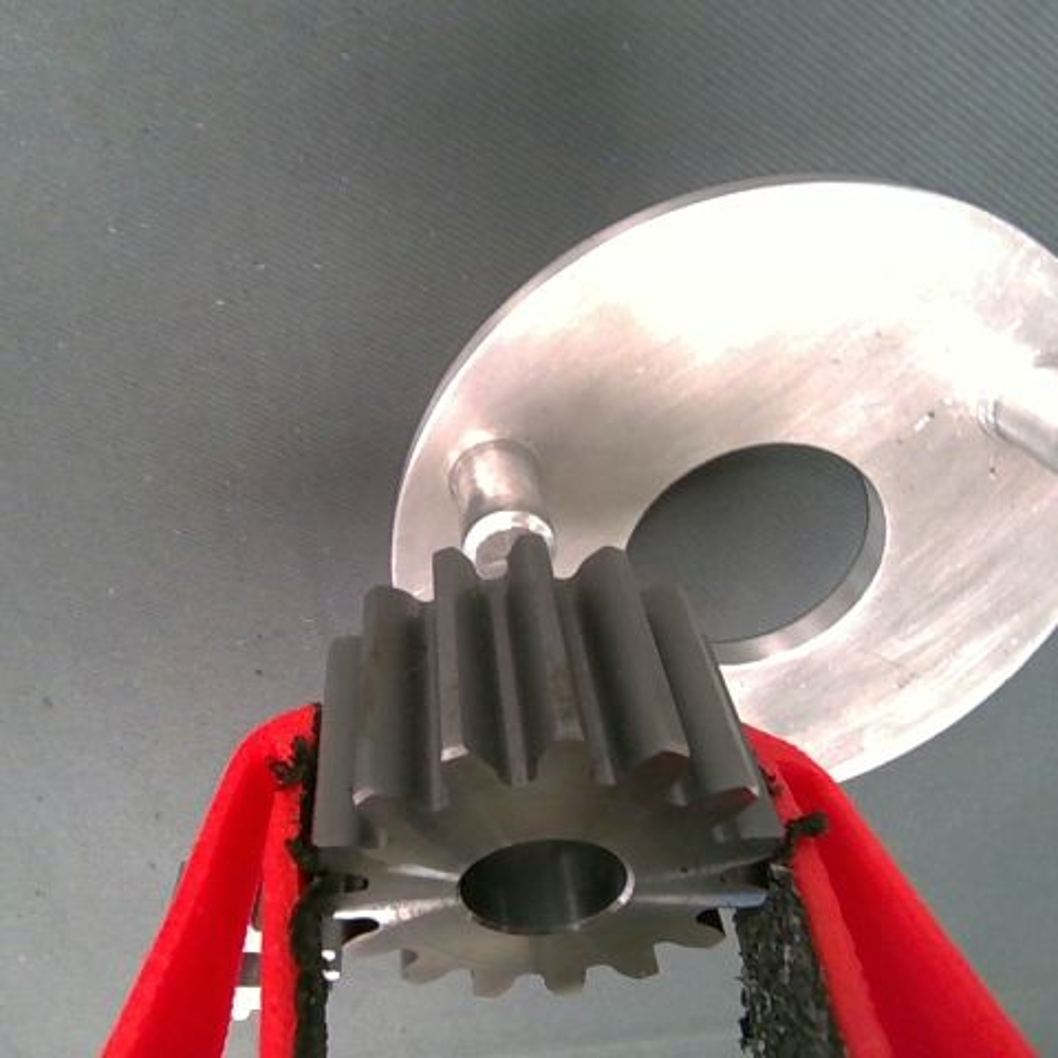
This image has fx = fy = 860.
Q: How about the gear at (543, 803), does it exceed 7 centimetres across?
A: No
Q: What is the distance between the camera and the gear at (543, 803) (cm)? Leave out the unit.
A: 7.0
